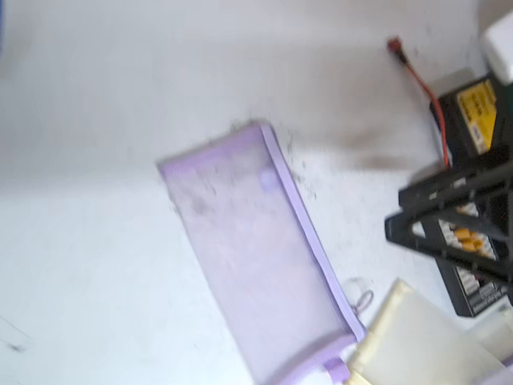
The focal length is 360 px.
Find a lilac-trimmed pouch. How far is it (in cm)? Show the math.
Position in the image: (288, 314)
Opposite edges: (211, 143), (314, 368)
Size in pixels = sqrt((314 - 211)^2 + (368 - 143)^2) = 247 px
Physical size ≈ 21.6 cm
Distance = focal length * physical size / size in pixels = 360 * 21.6 / 247 = 31.5 cm
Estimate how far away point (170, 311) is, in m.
0.302
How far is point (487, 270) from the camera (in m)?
0.198
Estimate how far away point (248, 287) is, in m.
0.323
